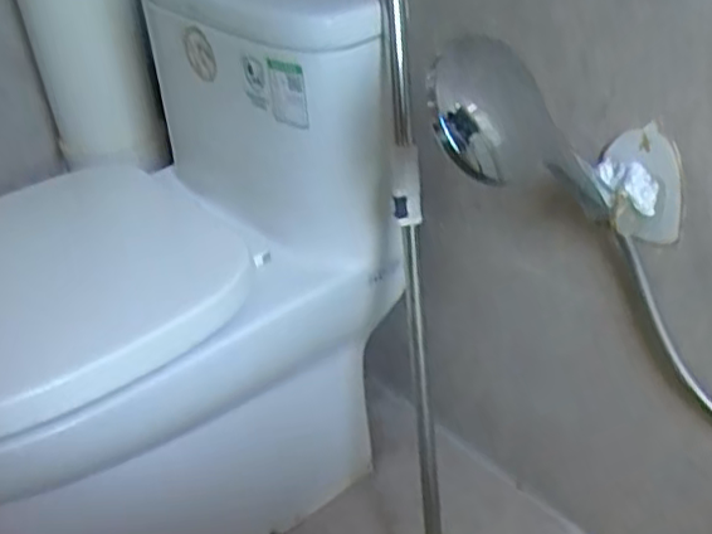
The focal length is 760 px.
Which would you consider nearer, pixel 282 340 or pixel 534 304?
pixel 282 340

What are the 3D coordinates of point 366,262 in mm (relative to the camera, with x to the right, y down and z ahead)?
(12, -5, 834)

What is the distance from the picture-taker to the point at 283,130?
2.612ft

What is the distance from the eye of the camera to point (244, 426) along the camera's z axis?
875mm

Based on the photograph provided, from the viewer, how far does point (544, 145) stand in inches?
27.37

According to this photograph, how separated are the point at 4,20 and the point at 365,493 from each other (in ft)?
2.57

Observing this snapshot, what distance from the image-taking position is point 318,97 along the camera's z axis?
74.8cm

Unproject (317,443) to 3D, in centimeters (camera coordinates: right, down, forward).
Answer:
(-4.9, 22.7, 98.0)

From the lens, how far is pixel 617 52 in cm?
71.1

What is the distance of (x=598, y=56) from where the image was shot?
719 mm

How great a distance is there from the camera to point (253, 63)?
0.74 m

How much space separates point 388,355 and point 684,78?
1.826 feet

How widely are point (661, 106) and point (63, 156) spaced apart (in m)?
0.85

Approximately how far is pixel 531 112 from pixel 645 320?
274 mm

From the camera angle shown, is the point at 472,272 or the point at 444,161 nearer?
the point at 444,161

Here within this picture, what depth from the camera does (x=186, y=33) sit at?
72.0cm

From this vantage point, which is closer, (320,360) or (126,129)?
(320,360)

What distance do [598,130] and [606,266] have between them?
0.14 m

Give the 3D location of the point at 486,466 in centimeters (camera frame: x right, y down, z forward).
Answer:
(18.5, 28.3, 108.2)

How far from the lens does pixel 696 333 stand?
2.424ft

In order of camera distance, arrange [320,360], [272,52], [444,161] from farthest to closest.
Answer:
[320,360], [444,161], [272,52]

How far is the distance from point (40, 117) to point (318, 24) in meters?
0.57

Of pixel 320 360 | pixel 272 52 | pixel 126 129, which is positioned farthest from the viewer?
pixel 126 129
